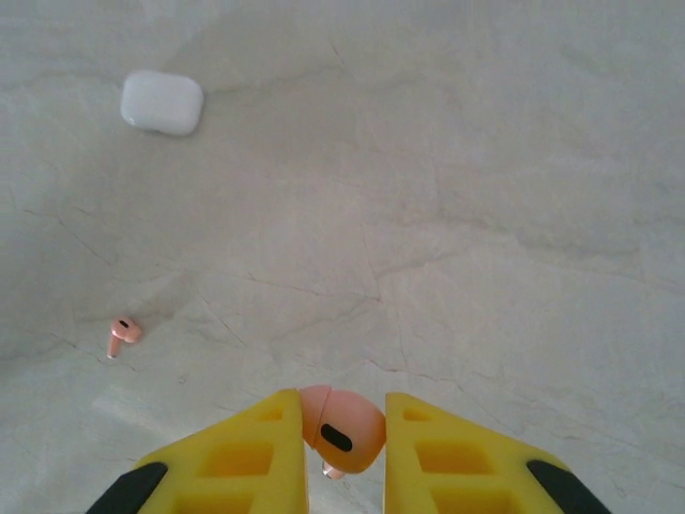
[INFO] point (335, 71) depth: 33.5 centimeters.
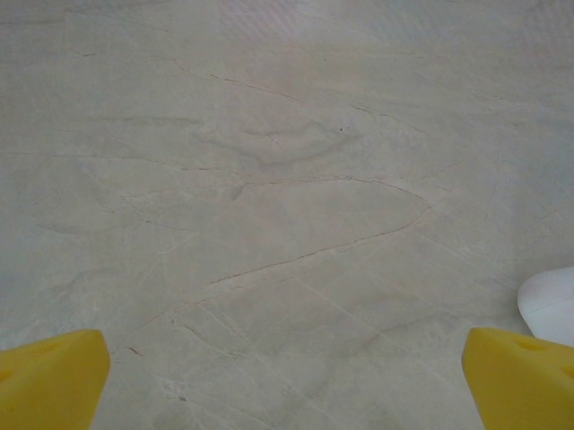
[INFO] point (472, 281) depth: 16.0 centimeters.
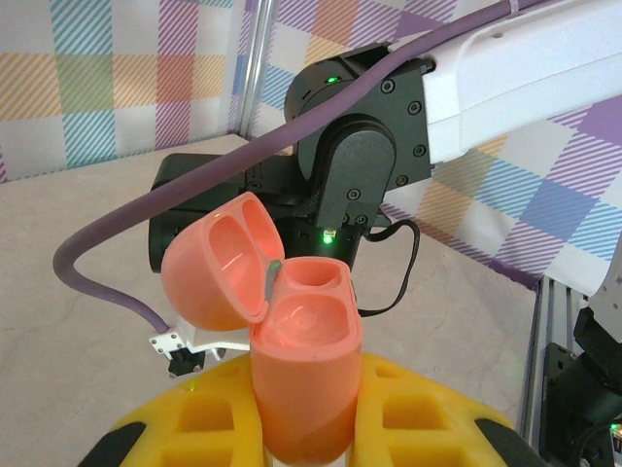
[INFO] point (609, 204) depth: 62.6 centimeters.
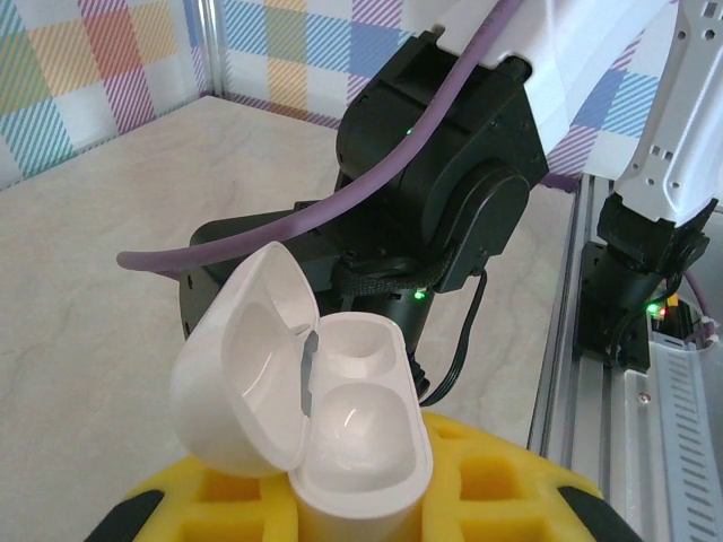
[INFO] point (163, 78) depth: 81.0 centimeters.
